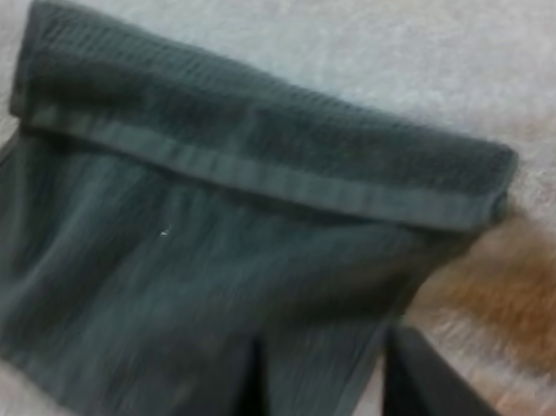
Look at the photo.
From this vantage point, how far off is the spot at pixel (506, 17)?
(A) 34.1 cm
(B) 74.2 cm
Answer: A
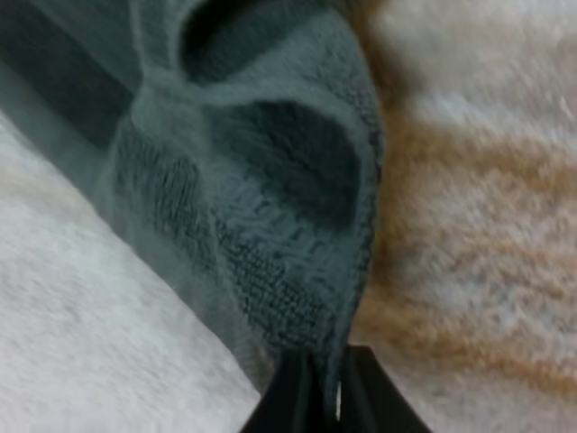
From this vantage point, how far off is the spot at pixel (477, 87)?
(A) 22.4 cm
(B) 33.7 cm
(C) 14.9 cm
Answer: A
